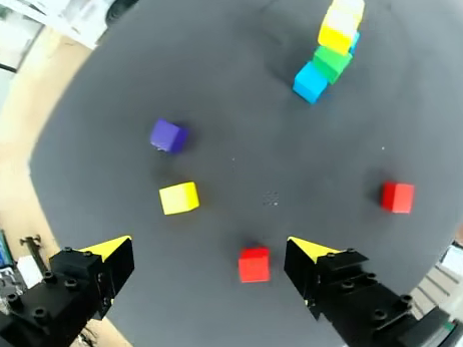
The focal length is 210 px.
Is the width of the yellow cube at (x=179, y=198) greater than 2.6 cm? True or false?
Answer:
true
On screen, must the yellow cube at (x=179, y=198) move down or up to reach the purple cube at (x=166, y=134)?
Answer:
up
